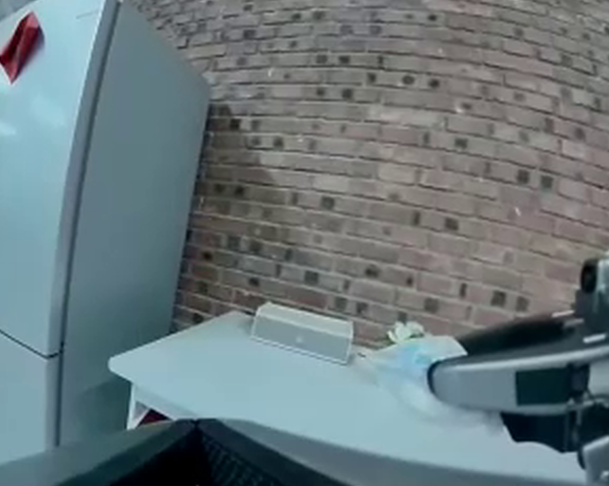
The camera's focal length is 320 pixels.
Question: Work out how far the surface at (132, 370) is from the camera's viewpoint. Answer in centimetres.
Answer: 46.0

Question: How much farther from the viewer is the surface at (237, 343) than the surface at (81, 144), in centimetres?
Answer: 24.9

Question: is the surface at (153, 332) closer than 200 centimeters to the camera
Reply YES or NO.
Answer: YES

